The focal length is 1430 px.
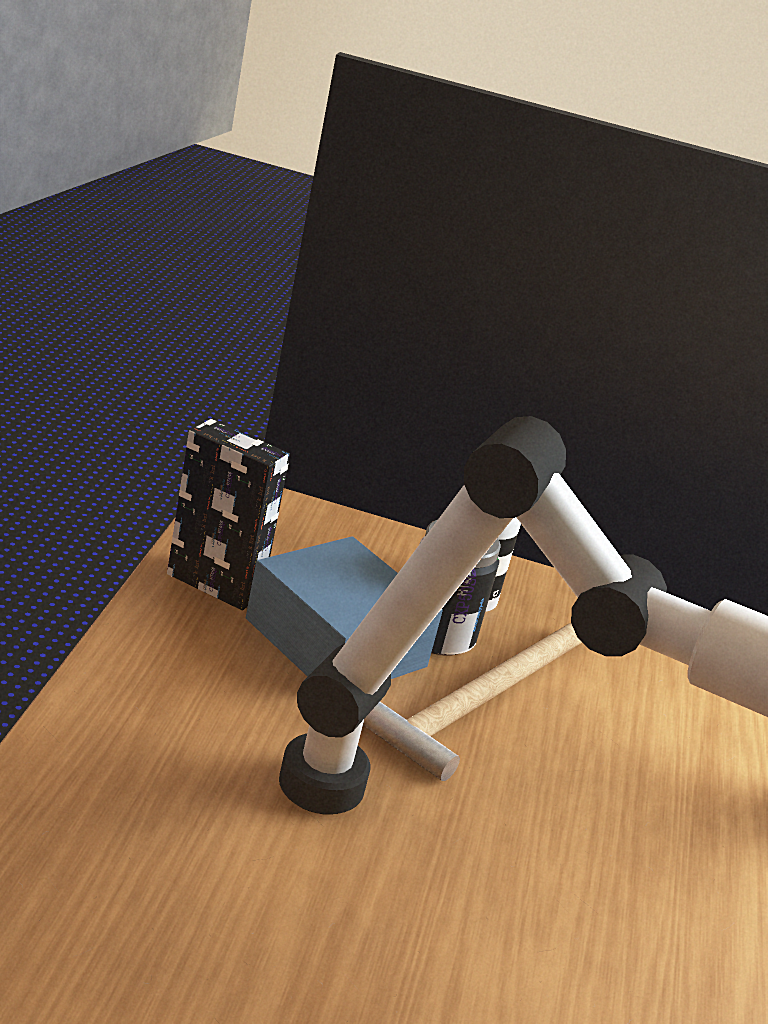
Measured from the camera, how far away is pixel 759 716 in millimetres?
1492

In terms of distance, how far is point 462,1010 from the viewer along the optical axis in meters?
1.070

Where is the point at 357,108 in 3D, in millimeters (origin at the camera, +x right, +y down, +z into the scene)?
(-33, -505, 1792)

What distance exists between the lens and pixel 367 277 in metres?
1.888

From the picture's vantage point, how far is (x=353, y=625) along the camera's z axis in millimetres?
1353

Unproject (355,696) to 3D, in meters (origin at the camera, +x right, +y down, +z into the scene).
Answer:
(-0.023, 0.150, 1.162)

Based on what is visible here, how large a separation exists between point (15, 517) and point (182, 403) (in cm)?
78.8

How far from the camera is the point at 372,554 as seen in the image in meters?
1.473

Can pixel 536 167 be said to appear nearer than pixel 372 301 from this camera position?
Yes

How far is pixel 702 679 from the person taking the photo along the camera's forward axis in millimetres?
1046

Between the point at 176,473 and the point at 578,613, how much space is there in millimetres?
2584

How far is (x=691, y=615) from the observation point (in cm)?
106.0

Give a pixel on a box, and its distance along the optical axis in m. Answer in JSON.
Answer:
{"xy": [324, 602], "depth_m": 1.377}

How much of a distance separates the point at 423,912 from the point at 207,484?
0.491 meters

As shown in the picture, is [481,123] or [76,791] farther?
[481,123]

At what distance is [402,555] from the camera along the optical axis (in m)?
1.626

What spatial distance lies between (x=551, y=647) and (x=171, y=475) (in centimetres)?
220.4

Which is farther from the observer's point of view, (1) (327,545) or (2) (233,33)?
(2) (233,33)
